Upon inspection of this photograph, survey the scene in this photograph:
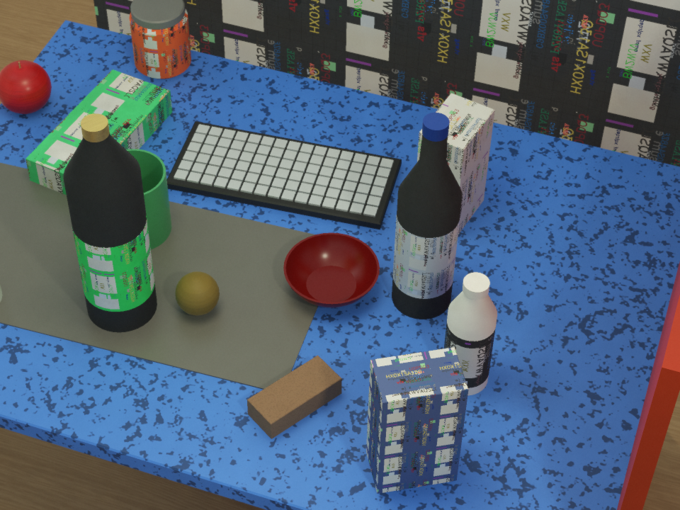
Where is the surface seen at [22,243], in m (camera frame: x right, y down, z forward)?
(-0.418, -0.015, 1.872)

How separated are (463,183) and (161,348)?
437 millimetres

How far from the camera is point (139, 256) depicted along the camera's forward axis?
1694 mm

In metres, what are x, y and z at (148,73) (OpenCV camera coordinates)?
(-0.282, -0.267, 2.091)

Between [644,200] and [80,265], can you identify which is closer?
[80,265]

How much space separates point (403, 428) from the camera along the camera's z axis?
1534mm

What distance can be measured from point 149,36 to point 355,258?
47.5cm

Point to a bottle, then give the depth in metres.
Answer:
(110,229), 1.637 metres

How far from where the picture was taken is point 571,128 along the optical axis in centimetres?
215.2

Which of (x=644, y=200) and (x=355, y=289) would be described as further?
(x=644, y=200)

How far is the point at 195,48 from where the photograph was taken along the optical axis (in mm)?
2298

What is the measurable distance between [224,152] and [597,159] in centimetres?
52.3

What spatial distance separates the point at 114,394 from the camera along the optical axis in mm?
1710

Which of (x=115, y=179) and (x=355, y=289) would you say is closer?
(x=115, y=179)

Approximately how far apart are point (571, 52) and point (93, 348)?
0.813 m

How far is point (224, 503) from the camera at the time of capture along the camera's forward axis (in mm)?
2437

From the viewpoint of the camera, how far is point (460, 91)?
2174 millimetres

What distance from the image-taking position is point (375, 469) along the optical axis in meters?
1.608
